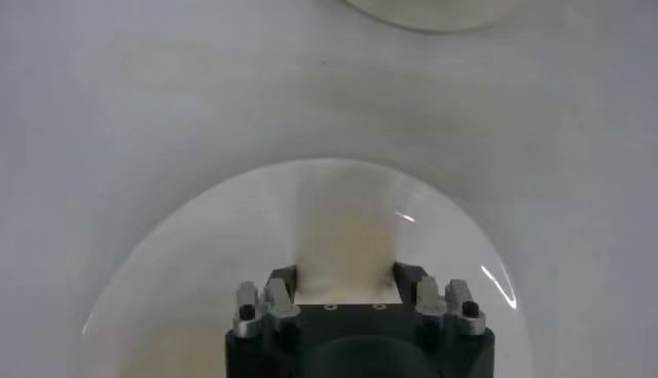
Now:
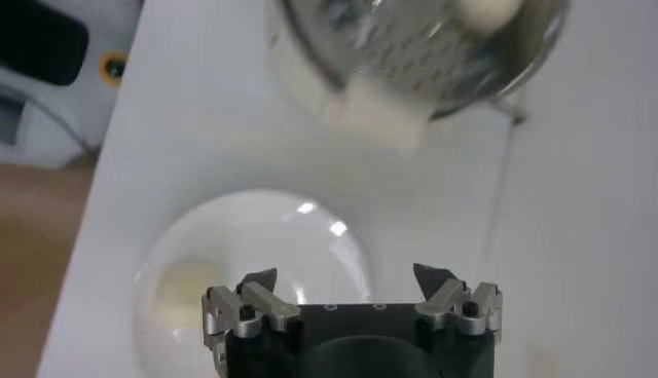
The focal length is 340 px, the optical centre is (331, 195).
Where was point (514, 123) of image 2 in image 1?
out of view
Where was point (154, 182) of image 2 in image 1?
[85, 185]
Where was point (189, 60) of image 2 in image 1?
out of view
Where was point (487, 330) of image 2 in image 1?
on the gripper
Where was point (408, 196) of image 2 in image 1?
[543, 135]
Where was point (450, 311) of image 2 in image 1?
on the gripper
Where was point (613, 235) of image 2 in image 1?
out of view
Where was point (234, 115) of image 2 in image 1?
[214, 36]
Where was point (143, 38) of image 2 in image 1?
out of view
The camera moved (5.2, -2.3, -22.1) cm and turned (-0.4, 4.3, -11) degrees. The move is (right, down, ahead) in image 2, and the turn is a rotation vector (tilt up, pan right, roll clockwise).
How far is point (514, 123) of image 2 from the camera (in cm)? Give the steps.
Same point in image 1: out of view, so can't triangulate
Depth by eye ≈ 59.6 cm
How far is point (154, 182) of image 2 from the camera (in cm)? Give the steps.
Same point in image 1: (85, 185)
Lens distortion: small
With the camera's turn undone = (85, 185) rotated by (0.4, -4.3, 11) degrees = (51, 130)
Shift in x = 51 - 154 = -103 px
Pixels from centre = 51 - 331 = -280 px
Depth = (focal length · move right - pixels from centre · move ahead) / shift = (340 · 5.2 - (-280) · (-22.1)) / (-103) = (1768 - 6188) / (-103) = -4420 / (-103) = 42.9 cm
